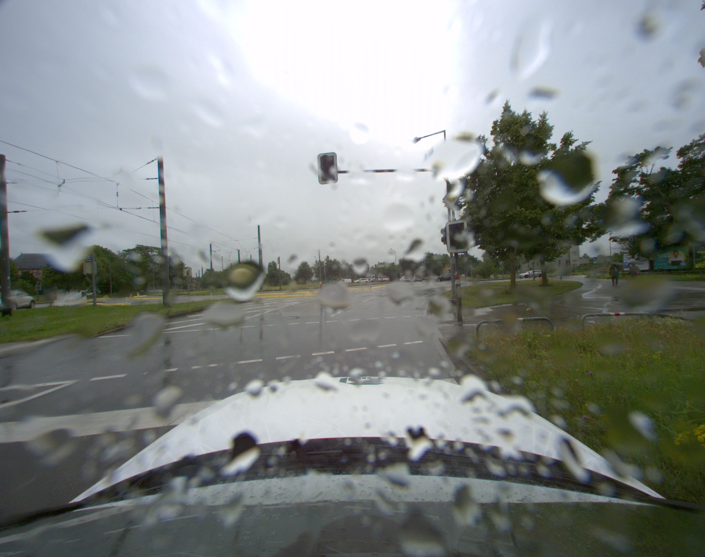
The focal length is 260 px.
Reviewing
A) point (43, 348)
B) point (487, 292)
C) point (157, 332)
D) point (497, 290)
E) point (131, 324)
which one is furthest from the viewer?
point (497, 290)

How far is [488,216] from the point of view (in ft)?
57.0

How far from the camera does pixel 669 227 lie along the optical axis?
33477mm

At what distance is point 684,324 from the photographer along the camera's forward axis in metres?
4.56

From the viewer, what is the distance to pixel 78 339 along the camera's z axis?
717 cm

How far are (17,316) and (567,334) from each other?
25315 mm

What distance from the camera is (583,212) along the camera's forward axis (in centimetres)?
2080

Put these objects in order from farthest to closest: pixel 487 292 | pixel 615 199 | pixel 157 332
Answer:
pixel 615 199 → pixel 487 292 → pixel 157 332

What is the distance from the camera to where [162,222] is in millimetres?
14509

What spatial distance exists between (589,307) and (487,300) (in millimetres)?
4784

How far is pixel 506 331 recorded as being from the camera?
504cm

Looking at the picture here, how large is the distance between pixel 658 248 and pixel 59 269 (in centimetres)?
9761

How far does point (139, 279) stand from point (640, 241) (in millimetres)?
108046

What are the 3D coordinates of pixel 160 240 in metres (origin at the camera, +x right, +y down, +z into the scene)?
(-10.82, -1.98, 14.49)

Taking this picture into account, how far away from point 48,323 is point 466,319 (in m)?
17.0

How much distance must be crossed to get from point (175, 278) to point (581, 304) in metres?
86.8

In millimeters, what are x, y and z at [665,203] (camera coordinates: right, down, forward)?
(36695, -8617, 31387)

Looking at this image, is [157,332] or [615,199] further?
[615,199]

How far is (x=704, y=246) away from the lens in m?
29.1

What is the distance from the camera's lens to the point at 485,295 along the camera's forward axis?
17.0 meters

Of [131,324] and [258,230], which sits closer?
[131,324]

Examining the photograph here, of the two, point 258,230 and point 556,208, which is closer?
point 556,208

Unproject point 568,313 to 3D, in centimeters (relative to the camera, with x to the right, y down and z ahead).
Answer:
(683, 117, 853)
